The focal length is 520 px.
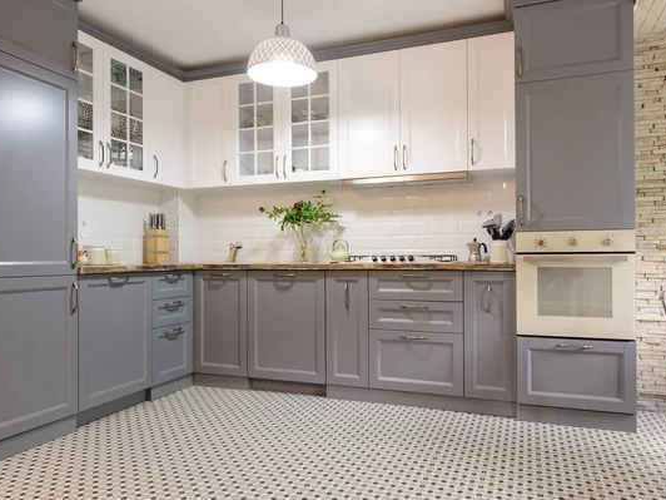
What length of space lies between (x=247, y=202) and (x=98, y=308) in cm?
171

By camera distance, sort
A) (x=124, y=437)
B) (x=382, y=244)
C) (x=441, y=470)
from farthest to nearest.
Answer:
1. (x=382, y=244)
2. (x=124, y=437)
3. (x=441, y=470)

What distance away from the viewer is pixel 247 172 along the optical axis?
13.5ft

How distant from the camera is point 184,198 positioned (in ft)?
14.5

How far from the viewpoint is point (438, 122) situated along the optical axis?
11.6 ft

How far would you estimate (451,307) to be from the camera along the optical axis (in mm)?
3181

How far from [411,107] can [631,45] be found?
1.34 meters

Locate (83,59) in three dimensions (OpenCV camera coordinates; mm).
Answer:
(-1581, -1205, 3310)

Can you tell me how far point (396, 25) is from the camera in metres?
3.49

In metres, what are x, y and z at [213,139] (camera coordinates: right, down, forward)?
(-0.96, -0.89, 4.19)

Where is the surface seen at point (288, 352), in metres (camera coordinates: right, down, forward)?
(-0.31, 0.71, 3.59)

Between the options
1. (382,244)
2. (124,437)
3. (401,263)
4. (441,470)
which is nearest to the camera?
(441,470)

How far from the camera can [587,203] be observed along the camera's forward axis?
9.35 ft

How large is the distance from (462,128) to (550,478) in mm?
2176

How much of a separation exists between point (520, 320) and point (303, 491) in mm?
1590

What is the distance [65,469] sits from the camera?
236 cm

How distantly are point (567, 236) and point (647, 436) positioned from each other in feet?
3.72

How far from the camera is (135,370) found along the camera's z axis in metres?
3.29

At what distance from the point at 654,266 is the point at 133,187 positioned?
3.71 metres

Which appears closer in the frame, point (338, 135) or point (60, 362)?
point (60, 362)

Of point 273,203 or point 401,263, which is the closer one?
point 401,263

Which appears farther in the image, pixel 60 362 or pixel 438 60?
pixel 438 60

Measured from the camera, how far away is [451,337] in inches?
125
